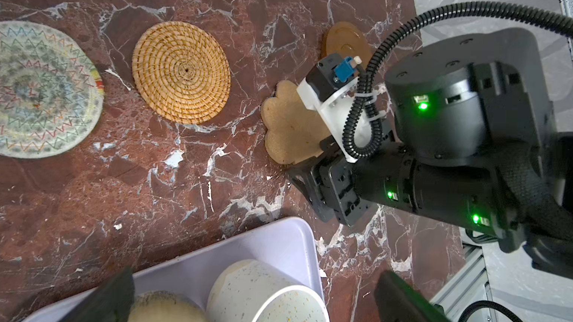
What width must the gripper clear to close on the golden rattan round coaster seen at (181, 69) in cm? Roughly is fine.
10

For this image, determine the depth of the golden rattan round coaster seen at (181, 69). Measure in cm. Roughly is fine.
27

